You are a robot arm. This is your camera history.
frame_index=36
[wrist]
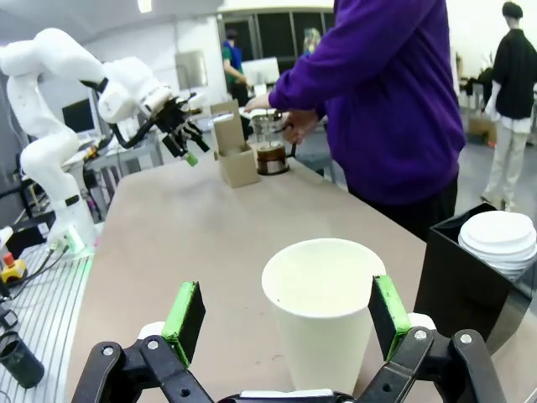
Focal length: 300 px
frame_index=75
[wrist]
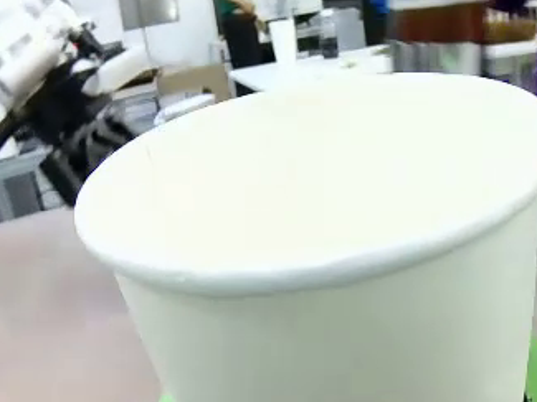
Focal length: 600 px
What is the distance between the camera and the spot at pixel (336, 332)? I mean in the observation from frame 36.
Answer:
18.5 centimetres
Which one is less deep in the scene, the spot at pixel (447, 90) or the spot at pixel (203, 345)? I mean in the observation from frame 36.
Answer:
the spot at pixel (203, 345)
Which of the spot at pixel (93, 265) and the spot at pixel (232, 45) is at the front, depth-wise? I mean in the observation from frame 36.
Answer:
the spot at pixel (93, 265)
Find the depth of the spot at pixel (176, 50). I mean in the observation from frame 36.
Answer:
558.1 centimetres
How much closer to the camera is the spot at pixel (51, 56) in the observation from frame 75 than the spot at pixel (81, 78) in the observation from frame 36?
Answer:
14.3 centimetres
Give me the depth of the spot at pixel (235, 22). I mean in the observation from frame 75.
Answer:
443.8 centimetres
